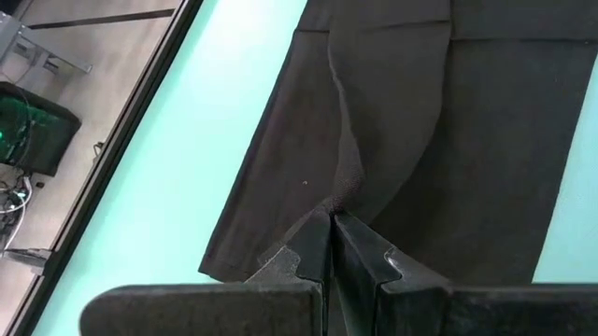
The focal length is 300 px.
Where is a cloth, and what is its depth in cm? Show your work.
Pixel: (478, 74)
Edges: (253, 138), (570, 142)
Size in the image = √((570 - 253)² + (142 - 138)²) = 317 px
Real size ≈ 22.0 cm
Depth = focal length · real size / size in the image = 300 · 22.0 / 317 = 20.8 cm
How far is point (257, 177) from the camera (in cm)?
25.4
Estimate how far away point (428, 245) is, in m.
0.18
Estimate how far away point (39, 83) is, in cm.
262.3
